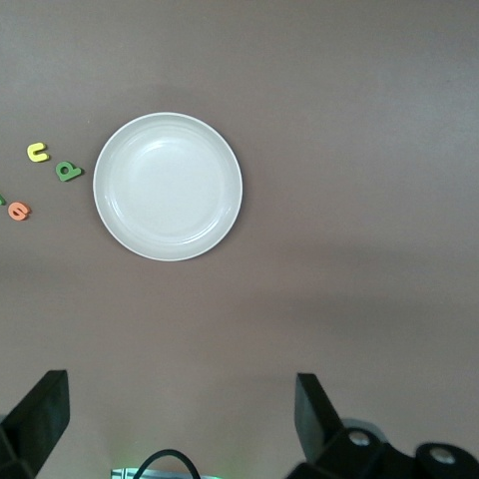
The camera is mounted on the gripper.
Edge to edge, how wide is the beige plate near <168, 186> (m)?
The real width of the beige plate near <168, 186> is roughly 0.201 m.
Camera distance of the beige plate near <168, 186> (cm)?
The z-distance from the camera to the beige plate near <168, 186> is 53.4 cm.
